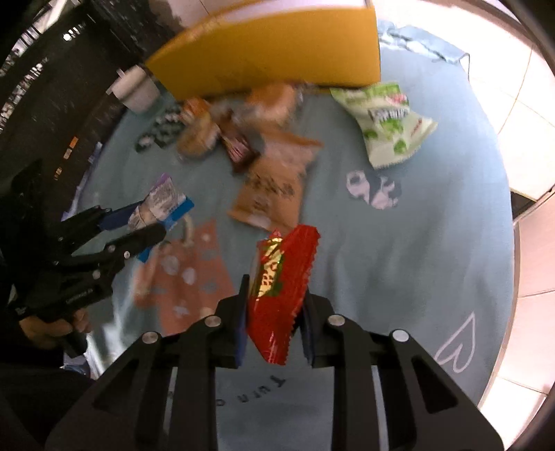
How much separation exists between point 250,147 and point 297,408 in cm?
25.3

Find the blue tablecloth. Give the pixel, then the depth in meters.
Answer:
(416,260), 0.137 meters

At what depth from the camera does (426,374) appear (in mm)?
45

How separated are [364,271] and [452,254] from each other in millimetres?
79

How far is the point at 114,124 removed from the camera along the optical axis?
1.148ft

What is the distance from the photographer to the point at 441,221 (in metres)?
0.138

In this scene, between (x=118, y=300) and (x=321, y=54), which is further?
(x=118, y=300)

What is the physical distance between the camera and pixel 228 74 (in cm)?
22.4

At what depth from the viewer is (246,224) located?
0.197m

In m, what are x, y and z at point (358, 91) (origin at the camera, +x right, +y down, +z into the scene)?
(0.092, -0.153, 0.190)

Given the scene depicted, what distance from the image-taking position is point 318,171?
7.53 inches

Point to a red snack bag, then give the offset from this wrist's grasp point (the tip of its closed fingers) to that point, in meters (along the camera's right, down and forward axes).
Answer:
(283, 288), offset (0.002, -0.010, -0.040)

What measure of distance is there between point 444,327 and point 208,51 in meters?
0.372

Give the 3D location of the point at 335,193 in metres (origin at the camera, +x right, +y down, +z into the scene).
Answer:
(0.053, -0.029, 0.180)

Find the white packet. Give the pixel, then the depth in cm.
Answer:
(158, 205), 15.4 cm

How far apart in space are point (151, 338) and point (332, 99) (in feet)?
0.899

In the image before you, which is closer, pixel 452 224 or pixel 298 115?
pixel 452 224

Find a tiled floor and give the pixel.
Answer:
(530, 146)

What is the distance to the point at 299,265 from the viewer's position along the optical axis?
0.093 m

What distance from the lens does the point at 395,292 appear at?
0.445ft

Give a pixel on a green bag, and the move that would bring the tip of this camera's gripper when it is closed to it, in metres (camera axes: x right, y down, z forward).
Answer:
[385, 117], offset (0.102, -0.139, 0.032)

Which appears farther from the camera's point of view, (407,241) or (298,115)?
(298,115)
